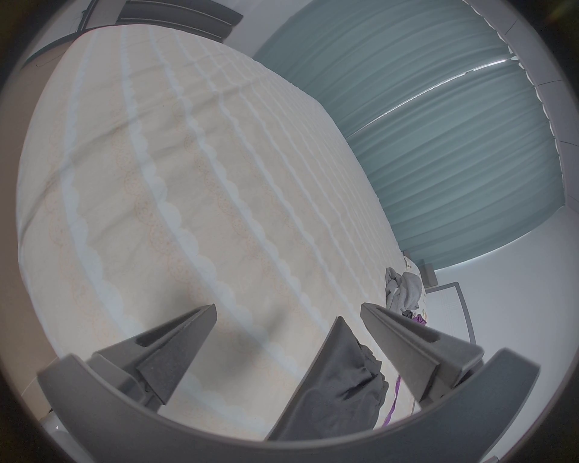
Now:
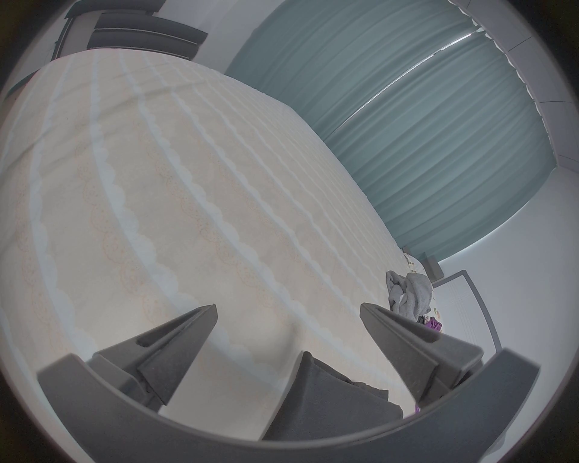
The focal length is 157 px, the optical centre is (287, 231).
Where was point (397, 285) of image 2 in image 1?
[393, 280]
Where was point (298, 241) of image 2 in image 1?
[333, 233]
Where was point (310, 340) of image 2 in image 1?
[337, 299]
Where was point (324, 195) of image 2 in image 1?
[347, 197]
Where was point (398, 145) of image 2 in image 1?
[415, 155]
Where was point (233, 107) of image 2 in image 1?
[283, 110]
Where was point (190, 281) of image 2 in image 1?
[283, 251]
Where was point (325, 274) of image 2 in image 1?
[346, 259]
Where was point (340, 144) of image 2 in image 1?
[360, 145]
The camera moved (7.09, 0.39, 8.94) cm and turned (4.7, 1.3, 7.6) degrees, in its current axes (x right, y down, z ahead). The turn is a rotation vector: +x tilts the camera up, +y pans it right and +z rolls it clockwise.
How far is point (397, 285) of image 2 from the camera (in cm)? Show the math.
Match in image 1: (393, 280)
Lens distortion: too large to triangulate
Depth ~ 41.8 cm
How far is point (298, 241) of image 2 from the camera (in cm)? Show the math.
Match in image 1: (333, 233)
Lens distortion: small
Corrected for the turn = (333, 233) rotated by (-4.7, -1.3, -7.6) degrees = (330, 240)
Parallax in x = 330 - 298 = 32 px
Pixels from centre = 330 - 287 = 43 px
Depth = (focal length * move right - pixels from centre * move ahead) / parallax = (157 * 7.09 - 43 * 8.94) / 32 = (1113.13 - 384.42) / 32 = 728.71 / 32 = 22.8 cm
